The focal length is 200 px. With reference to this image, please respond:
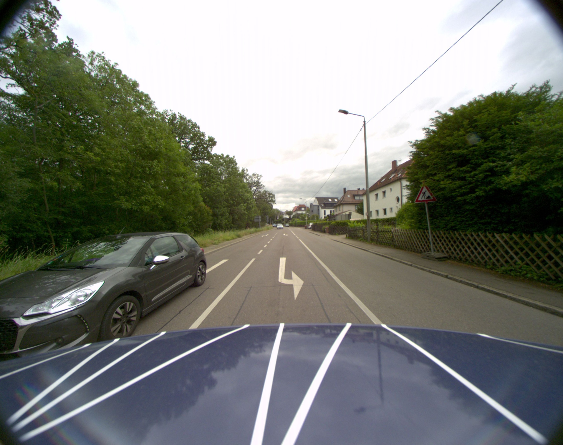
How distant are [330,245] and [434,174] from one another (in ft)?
27.2

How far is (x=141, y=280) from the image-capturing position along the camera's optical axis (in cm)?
319

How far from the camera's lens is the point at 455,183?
644 cm

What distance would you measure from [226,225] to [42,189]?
24592 mm

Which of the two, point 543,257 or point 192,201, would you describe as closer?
point 543,257

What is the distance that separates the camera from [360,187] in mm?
58600

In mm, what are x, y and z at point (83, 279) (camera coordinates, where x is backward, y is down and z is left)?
(-2824, 785, 2848)

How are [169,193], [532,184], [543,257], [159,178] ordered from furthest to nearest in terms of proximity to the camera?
[169,193]
[159,178]
[543,257]
[532,184]

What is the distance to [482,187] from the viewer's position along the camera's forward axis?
19.1 feet

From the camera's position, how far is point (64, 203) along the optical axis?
38.2 feet

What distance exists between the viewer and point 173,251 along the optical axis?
4.19 meters

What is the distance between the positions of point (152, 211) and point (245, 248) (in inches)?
320

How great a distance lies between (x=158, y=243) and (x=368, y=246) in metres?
11.8

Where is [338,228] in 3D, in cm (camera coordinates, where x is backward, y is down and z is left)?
(-2396, 40, -678)

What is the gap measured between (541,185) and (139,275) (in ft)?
27.8

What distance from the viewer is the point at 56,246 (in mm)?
12019

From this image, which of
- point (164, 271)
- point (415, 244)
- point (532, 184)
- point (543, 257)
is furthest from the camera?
point (415, 244)

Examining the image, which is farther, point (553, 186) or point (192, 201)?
point (192, 201)

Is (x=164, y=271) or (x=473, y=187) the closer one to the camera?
(x=164, y=271)

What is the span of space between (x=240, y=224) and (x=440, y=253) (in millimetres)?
37664

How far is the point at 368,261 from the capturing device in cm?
855

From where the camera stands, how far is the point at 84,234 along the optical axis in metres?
12.2

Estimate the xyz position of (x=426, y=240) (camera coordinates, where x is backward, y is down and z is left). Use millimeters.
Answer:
(-8470, 683, -6177)
